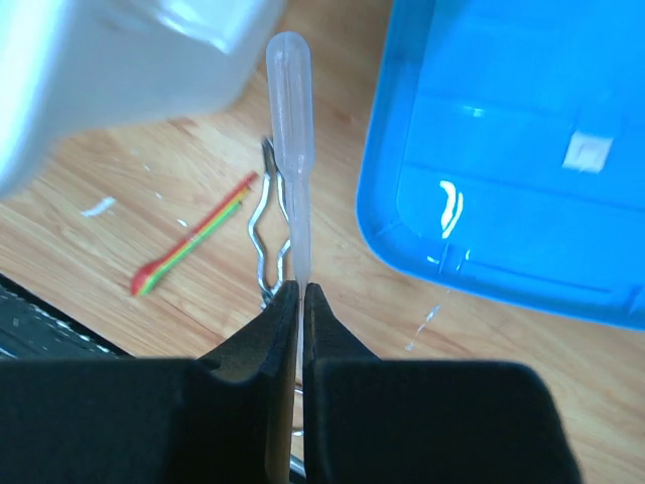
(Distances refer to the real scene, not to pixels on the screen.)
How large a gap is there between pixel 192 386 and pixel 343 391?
0.042ft

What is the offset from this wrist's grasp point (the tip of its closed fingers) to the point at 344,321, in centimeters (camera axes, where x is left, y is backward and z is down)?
(-2.4, -13.7, 4.0)

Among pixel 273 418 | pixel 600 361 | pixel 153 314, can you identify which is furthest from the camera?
pixel 153 314

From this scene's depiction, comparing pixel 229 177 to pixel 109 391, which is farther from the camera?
pixel 229 177

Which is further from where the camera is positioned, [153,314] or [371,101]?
[153,314]

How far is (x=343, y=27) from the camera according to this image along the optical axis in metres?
0.23

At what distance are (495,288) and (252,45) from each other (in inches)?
8.28

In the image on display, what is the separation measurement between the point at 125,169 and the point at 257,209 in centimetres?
10.5

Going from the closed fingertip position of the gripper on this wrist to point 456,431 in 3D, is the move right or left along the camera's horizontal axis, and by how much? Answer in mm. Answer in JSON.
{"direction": "right", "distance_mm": 17}

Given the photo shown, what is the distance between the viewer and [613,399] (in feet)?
0.86

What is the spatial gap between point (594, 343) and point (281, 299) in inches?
9.37

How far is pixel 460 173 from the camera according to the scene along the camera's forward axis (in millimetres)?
234

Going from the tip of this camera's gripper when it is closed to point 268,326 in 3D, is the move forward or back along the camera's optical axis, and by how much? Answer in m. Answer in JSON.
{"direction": "back", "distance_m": 0.051}

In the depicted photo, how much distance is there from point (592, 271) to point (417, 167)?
0.12m

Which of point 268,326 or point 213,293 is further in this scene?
point 213,293

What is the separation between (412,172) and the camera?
240mm

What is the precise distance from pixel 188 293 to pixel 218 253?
0.04m

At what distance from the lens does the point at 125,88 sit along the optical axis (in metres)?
0.13

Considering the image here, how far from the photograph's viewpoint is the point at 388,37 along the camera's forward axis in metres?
0.22

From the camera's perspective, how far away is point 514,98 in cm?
21.7

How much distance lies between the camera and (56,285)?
333 mm

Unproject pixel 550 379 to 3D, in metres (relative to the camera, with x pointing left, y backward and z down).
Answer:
(-0.159, -0.267, 0.096)

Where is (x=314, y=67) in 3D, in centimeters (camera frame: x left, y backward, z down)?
(0.3, -24.0, -10.6)

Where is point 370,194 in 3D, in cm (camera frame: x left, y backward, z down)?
(-3.2, -24.9, -2.9)

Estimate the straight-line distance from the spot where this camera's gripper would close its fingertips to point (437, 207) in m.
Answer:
0.13

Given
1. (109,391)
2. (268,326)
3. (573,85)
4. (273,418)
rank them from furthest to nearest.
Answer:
(573,85) > (268,326) > (273,418) > (109,391)

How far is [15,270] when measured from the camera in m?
0.34
